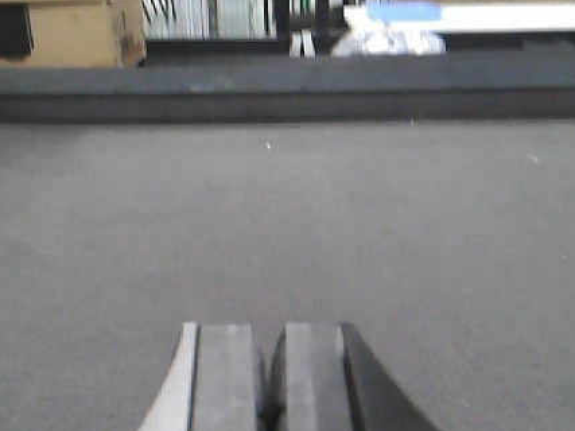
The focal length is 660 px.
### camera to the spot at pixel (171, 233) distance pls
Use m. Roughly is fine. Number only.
0.57

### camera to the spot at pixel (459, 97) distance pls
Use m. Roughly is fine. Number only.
0.88

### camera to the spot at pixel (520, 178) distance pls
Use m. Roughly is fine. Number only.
0.69

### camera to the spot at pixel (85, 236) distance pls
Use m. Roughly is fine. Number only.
0.57

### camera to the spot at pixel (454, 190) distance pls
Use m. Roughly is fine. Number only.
0.66

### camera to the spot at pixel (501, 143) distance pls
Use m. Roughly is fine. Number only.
0.79

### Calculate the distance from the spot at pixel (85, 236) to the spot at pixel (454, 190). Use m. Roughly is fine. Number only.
0.35

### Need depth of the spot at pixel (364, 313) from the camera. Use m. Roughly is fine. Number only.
0.45

